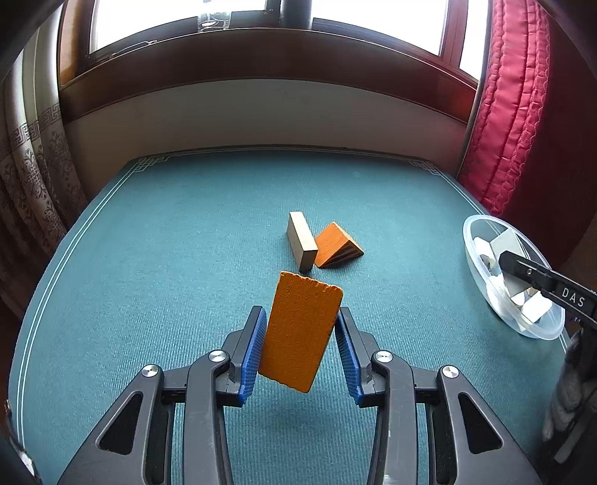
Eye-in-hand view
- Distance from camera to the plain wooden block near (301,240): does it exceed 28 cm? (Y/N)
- N
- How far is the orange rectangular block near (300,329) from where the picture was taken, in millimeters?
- 100 mm
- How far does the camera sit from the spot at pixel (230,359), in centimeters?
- 7.7 cm
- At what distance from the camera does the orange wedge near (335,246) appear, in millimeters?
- 217 mm
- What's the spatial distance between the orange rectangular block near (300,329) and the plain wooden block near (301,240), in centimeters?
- 11.9 cm
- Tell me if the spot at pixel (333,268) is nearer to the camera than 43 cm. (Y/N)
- Y
